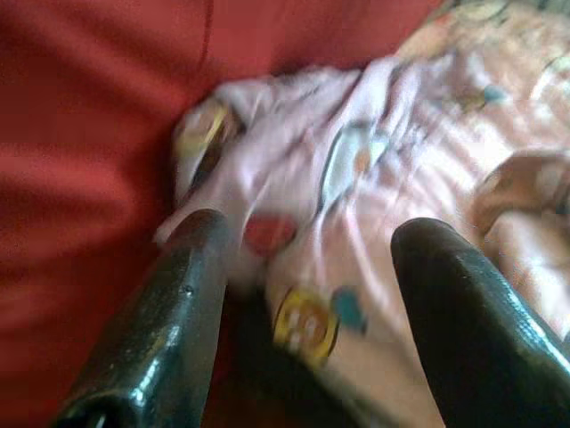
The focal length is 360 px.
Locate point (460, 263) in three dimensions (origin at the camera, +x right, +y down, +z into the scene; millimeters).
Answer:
(36, 10, 73)

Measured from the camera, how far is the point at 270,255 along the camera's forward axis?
390 millimetres

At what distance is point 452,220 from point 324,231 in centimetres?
15.3

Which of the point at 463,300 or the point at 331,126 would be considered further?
the point at 331,126

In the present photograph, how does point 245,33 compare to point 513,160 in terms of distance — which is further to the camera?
point 513,160

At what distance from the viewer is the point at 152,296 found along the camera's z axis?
0.206 feet

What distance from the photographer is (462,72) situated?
0.693 m

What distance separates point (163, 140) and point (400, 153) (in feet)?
1.041

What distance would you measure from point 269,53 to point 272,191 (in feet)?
0.515

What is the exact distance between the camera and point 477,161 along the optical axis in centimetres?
50.7

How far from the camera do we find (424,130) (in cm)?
55.7

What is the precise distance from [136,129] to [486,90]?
0.619 metres

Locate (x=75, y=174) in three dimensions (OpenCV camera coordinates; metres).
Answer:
(-0.153, -0.028, 0.264)

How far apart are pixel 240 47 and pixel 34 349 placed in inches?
13.84

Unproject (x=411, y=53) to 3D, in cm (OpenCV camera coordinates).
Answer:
(30.9, -38.5, 86.6)

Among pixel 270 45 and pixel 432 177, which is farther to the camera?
pixel 432 177

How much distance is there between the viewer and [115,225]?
33.1 cm

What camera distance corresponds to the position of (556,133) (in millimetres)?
602

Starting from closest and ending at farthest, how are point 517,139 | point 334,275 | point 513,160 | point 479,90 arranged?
point 334,275 < point 513,160 < point 517,139 < point 479,90

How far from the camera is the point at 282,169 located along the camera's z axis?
37.1 centimetres

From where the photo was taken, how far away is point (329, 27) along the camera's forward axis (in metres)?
0.450

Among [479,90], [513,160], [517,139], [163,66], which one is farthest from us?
[479,90]

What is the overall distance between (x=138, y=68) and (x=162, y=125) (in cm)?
7.8
